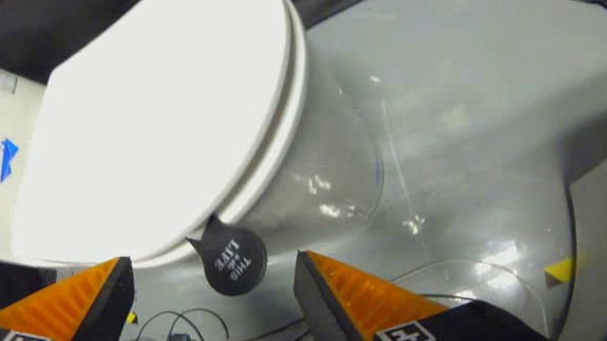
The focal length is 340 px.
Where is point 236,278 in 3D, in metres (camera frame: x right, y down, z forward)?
(-0.038, 0.078, 0.202)

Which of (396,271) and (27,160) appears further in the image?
(396,271)

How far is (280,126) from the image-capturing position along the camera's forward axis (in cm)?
22.5

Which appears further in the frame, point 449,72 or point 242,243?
point 449,72

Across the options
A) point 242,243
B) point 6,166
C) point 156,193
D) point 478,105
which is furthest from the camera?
point 478,105

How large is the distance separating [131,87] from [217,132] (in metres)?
0.145

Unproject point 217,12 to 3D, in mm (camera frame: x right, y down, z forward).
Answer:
(-68, -154, 254)

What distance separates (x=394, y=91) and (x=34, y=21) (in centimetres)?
78.6

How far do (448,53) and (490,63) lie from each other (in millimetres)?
90

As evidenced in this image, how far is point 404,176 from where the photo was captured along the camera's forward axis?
1.993ft

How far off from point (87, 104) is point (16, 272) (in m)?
1.209

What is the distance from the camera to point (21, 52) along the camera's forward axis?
556mm

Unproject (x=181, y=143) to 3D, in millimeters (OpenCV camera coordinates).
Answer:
(-92, -23, 245)

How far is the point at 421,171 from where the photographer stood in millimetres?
594

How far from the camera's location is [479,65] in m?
0.559

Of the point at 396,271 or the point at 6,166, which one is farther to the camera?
the point at 396,271

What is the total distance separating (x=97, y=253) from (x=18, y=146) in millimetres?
333

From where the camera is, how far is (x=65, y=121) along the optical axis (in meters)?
0.364

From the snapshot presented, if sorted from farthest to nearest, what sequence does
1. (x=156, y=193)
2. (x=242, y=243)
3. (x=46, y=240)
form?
(x=46, y=240)
(x=156, y=193)
(x=242, y=243)

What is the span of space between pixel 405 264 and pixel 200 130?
0.490 metres

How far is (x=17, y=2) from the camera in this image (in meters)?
0.428

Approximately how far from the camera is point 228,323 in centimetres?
65.9

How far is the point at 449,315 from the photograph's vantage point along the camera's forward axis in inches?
3.57
